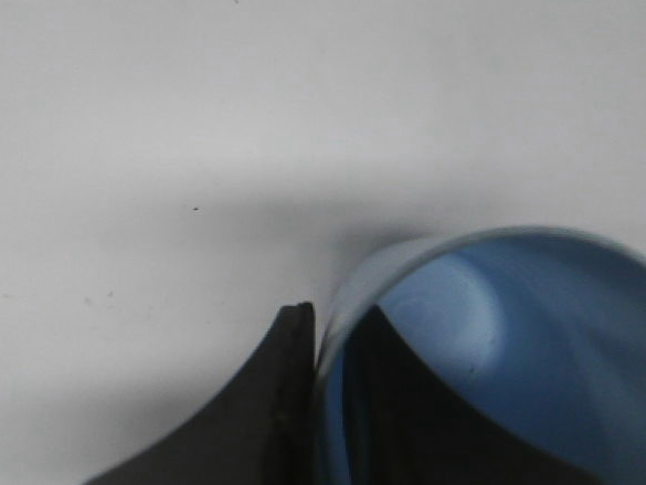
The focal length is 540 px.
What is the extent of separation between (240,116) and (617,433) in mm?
134

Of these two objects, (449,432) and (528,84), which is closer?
(449,432)

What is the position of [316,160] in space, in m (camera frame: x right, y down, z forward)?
(-0.002, -0.025, 0.167)

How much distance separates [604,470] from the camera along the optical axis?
0.455 ft

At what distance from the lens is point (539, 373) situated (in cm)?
16.1

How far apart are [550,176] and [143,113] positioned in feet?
0.42

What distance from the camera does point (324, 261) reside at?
16.8 cm

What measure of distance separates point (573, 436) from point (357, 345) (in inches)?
3.19

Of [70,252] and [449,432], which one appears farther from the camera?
[70,252]

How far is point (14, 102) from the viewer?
0.16 meters

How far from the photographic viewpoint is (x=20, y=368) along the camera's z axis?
0.520 feet

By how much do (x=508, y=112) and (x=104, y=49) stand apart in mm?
127

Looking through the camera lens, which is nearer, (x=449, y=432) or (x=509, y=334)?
(x=449, y=432)

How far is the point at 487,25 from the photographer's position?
0.17 meters

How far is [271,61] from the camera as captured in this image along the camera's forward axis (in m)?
0.17

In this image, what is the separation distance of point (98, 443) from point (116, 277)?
0.05 meters

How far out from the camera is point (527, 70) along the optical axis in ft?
0.57

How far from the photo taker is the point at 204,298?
16.4 cm

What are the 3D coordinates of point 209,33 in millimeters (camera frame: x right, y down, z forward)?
(-35, -63, 163)

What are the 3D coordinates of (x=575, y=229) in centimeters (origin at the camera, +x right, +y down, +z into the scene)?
(8.1, -0.4, 17.4)

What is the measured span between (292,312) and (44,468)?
3.75 inches
